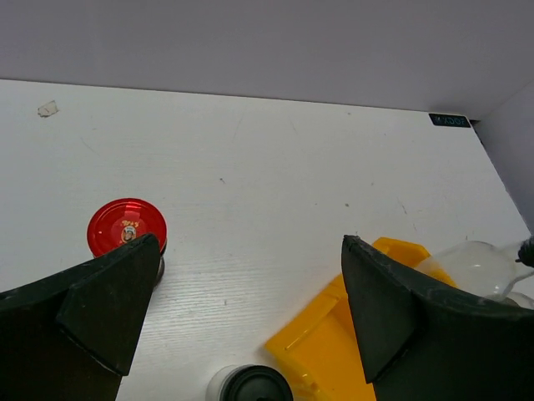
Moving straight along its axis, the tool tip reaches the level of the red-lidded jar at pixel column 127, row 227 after 8.2 cm.
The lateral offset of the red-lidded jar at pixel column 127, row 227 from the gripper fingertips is 11.2 cm to the left.
